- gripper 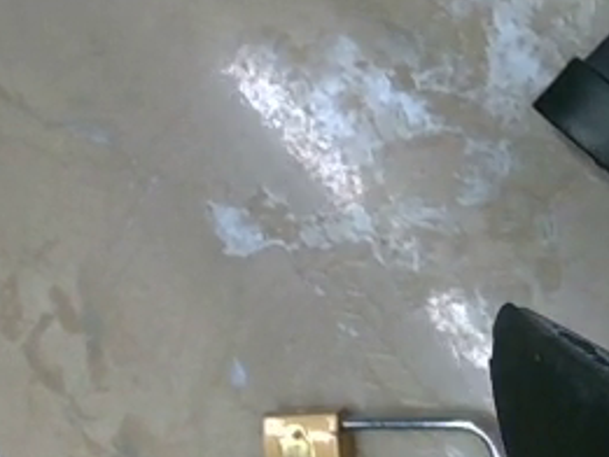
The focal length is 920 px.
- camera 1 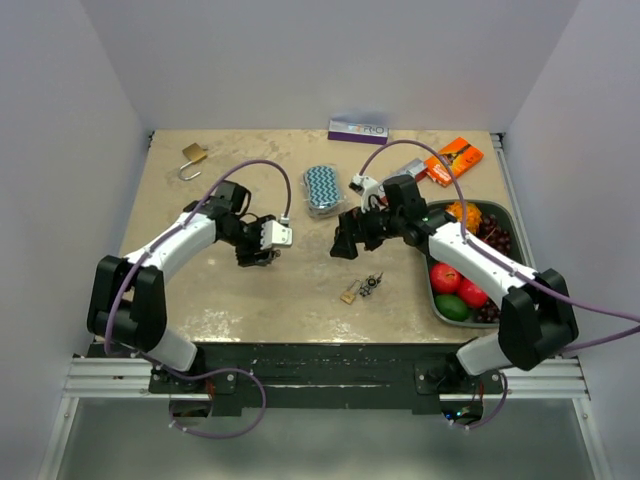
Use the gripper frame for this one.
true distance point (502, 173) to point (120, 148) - 132mm
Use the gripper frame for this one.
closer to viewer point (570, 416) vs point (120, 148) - point (570, 416)
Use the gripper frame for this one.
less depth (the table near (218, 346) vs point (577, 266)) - point (577, 266)
